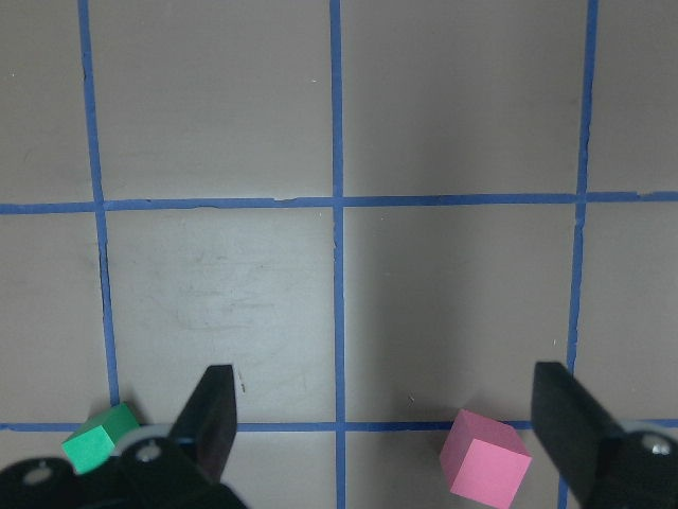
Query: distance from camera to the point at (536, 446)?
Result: approx. 52.5 cm
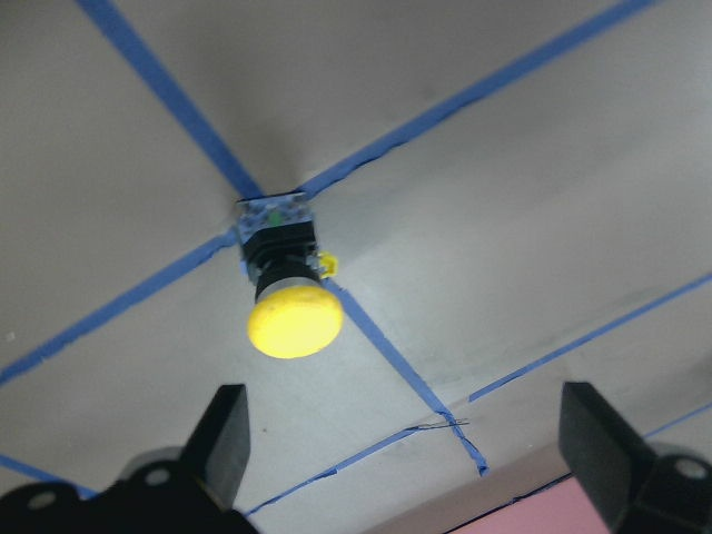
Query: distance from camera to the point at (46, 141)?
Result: approx. 20.4 cm
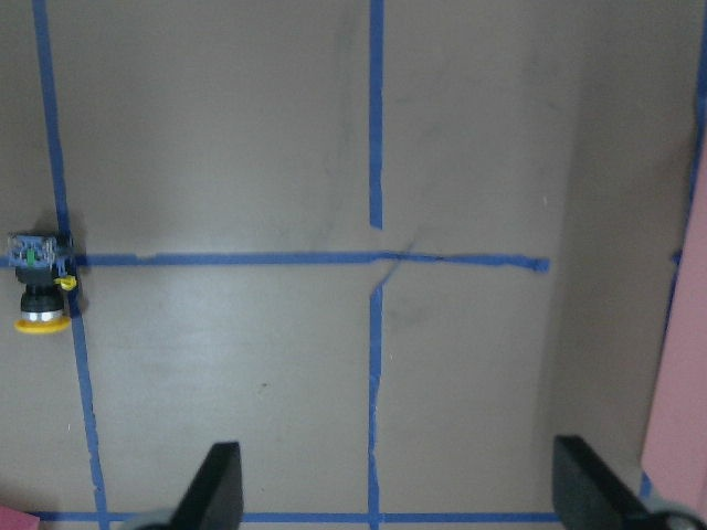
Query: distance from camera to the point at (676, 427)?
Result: approx. 38.3 cm
